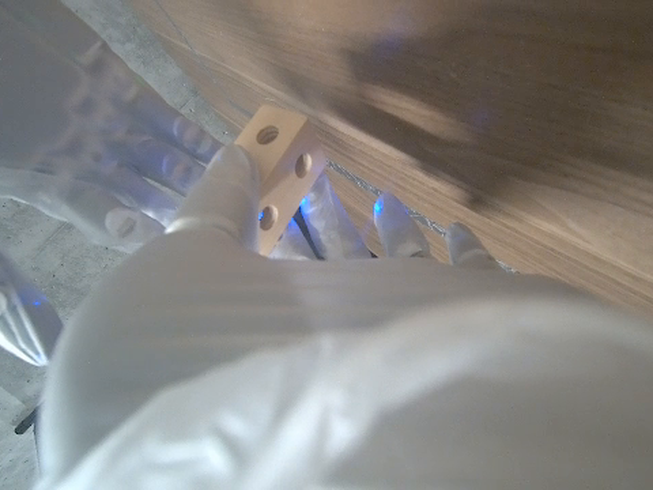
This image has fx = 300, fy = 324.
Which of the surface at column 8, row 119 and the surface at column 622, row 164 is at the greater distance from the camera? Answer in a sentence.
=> The surface at column 8, row 119 is the more distant one.
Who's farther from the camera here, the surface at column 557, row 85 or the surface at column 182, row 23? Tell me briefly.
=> The farther one is the surface at column 182, row 23.
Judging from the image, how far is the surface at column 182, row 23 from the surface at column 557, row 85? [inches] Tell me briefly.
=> That's roughly 17 in.
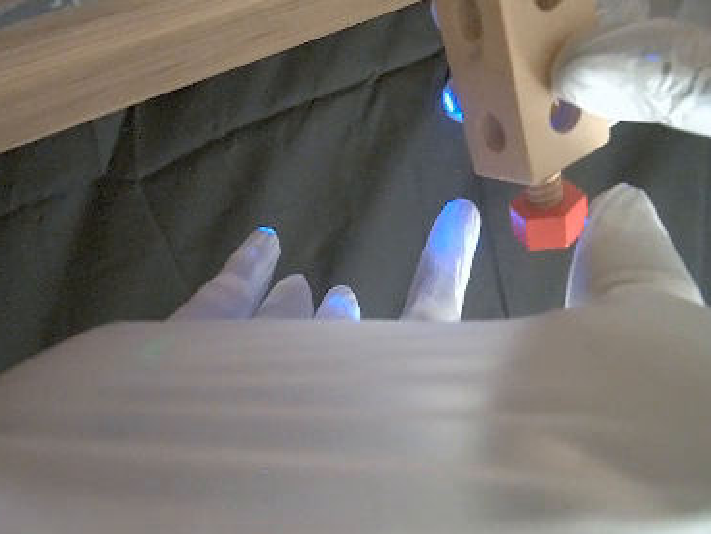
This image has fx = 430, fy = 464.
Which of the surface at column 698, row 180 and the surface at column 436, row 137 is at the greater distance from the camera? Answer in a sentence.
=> The surface at column 698, row 180 is the more distant one.
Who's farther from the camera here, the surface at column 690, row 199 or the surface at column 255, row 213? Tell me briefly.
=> The farther one is the surface at column 690, row 199.
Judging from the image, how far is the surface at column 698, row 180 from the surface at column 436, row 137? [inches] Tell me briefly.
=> That's roughly 17 in.
